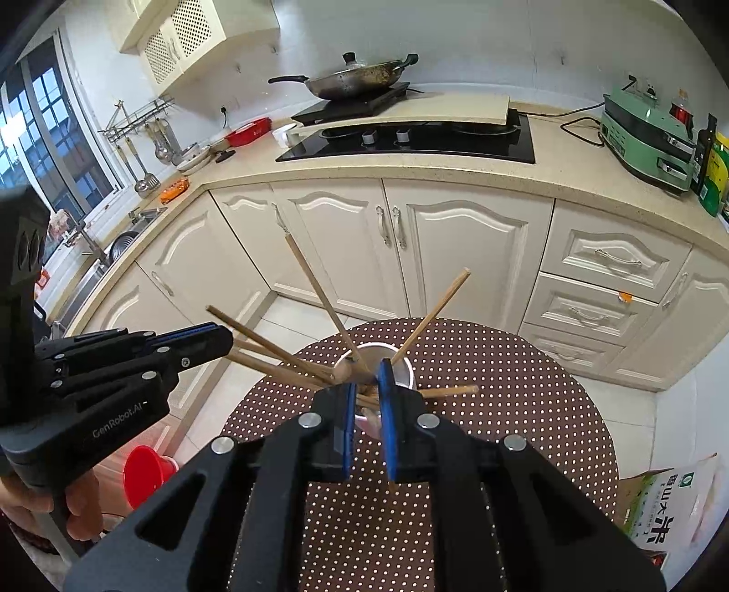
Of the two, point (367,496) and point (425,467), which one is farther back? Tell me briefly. Point (367,496) is further.
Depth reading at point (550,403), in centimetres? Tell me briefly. About 27.8 cm.
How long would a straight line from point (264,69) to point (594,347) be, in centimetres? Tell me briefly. Approximately 182.2 cm.
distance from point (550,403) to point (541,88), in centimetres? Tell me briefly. Close to 99.6 cm.
